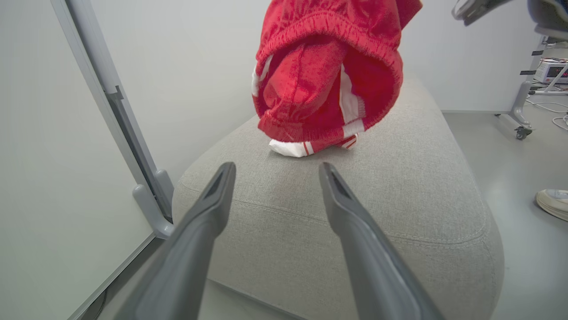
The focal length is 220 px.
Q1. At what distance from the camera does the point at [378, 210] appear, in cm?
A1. about 28.4cm

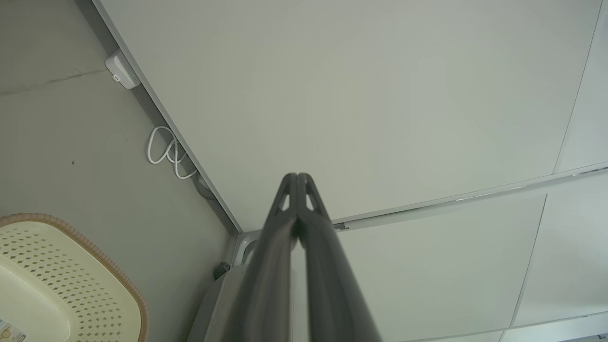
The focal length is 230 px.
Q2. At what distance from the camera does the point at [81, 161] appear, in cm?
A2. about 49.0cm

